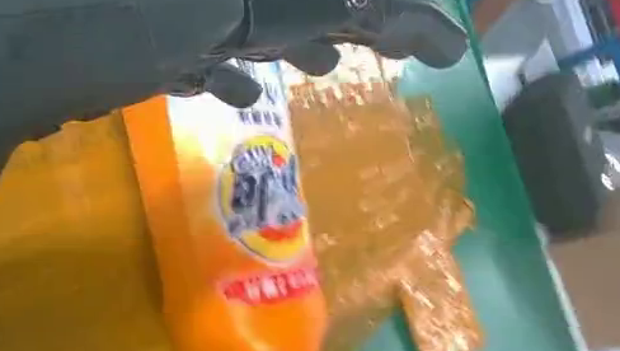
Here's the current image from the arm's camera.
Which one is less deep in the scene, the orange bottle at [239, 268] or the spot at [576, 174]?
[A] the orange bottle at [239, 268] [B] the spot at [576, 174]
[A]
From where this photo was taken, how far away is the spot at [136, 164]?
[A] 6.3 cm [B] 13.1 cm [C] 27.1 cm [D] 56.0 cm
[C]
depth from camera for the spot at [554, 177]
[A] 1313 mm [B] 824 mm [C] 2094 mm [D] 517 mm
[B]
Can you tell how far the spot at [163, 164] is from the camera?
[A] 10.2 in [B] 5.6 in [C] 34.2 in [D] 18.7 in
[A]
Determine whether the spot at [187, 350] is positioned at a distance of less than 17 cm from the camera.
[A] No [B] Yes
[A]
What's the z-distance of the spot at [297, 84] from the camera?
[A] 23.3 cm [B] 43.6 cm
[B]
